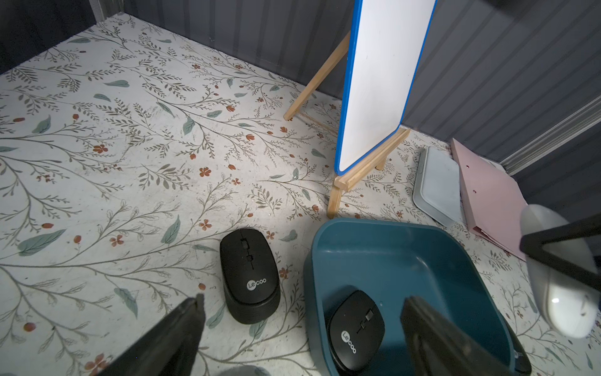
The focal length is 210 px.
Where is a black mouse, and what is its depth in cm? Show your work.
Position in the image: (251, 278)
Endpoints: (224, 279), (277, 272)
Apparent size = √((277 - 224)² + (279 - 272)²) = 53 px
Actual size ≈ 5.6 cm
Depth = focal length × actual size / apparent size = 210 × 5.6 / 53 = 22.2 cm
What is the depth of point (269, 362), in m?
0.213
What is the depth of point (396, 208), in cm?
40.1
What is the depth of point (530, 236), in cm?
18.4
